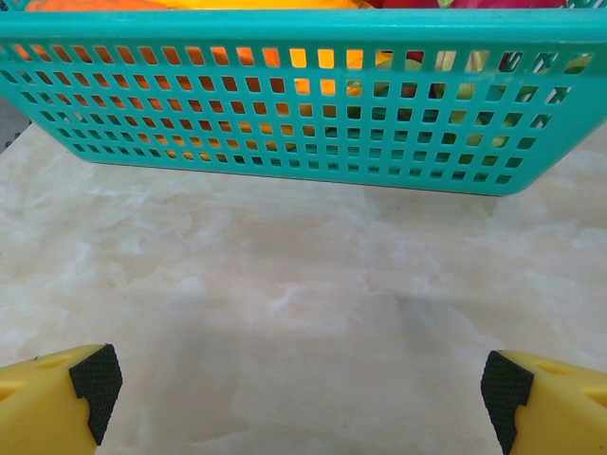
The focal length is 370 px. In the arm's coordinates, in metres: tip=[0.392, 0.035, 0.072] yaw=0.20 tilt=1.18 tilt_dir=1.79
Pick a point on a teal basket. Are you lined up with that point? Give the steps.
Teal basket: pixel (303, 105)
Where the gripper would land if lowered vertically: (307, 428)
Gap right in the image ≈ 0.002 m
Gap up in the image ≈ 0.114 m
Image right, in the arm's axes = (cos(yaw), sin(yaw)) = (cos(0.20), sin(0.20)) = (0.980, 0.199)
Image up, in the arm's axes = (-sin(yaw), cos(yaw)) = (-0.199, 0.980)
Move = gap right × image right + gap up × image up = 0.002 × (0.980, 0.199) + 0.114 × (-0.199, 0.980) = (-0.021, 0.112) m
New position = tip + move = (0.392, 0.035) + (-0.021, 0.112) = (0.371, 0.147) m
Length of the move = √((-0.021)² + 0.112²) = 0.114 m
Lined up (within 0.02 m)? 0.114 ≥ 0.02, so no
